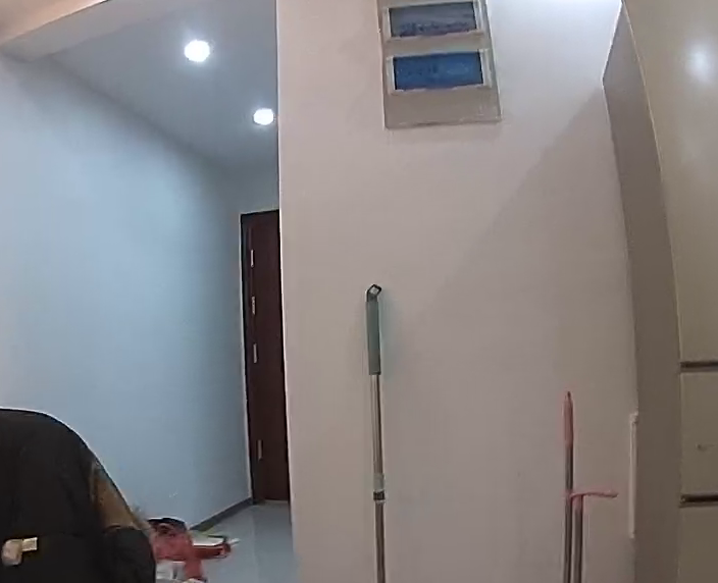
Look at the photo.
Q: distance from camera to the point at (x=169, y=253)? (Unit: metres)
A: Its depth is about 3.686 metres.
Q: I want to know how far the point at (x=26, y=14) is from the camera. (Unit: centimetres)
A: The point at (x=26, y=14) sits about 217.2 centimetres away.
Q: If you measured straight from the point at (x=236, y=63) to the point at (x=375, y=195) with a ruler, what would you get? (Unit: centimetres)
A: Close to 161.3 centimetres.
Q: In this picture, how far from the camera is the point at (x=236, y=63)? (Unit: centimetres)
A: Somewhere near 294.0 centimetres.
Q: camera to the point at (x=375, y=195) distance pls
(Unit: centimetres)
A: The camera is 174.7 centimetres from the point at (x=375, y=195).
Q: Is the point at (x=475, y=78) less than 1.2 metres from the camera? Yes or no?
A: No.
